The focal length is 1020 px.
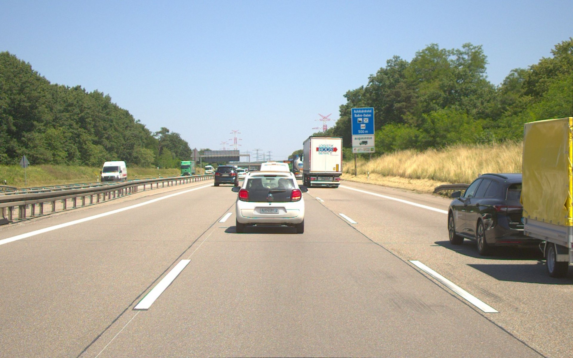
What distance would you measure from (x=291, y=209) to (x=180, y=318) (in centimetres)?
1186

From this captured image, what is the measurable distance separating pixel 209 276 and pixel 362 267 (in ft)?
9.06

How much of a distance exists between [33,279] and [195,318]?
4.21 m

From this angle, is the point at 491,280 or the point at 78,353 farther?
the point at 491,280

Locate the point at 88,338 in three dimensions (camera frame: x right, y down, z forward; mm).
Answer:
(-1758, 1454, 9164)

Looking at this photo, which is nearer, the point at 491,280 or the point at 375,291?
the point at 375,291

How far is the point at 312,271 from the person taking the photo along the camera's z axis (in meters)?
15.3

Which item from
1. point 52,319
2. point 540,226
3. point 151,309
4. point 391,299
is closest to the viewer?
point 52,319

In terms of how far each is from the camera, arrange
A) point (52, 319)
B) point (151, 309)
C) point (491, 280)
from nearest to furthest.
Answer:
point (52, 319)
point (151, 309)
point (491, 280)

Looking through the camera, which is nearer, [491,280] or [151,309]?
[151,309]

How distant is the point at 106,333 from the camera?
9418 millimetres

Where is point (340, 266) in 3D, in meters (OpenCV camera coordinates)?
(0.88, 1.43, 16.08)

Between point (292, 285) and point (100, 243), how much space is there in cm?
759

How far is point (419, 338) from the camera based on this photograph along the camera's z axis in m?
9.33

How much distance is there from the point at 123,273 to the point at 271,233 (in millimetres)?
9282

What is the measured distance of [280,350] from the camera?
8.67 meters

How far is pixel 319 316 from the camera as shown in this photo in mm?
10715

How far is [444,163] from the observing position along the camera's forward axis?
77722mm

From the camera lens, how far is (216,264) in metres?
16.2

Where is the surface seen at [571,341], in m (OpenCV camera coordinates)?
(2.63, 1.51, 9.38)

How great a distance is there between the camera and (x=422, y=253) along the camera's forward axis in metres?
18.8

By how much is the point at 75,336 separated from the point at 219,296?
309 centimetres

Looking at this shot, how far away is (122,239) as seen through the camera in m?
21.3
